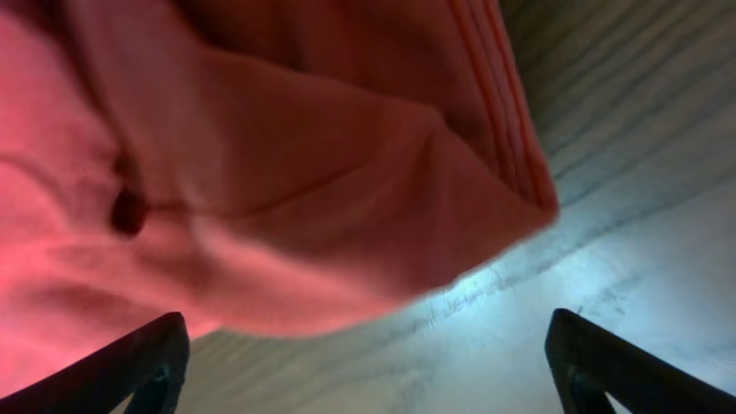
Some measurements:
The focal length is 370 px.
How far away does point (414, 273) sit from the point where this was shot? 9.6 centimetres
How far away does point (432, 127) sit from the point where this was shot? 9.0 centimetres
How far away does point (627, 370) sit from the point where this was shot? 6.8 centimetres
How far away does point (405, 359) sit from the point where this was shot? 14.0 centimetres
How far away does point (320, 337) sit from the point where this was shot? 14.3 centimetres
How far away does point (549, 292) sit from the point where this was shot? 11.8 centimetres
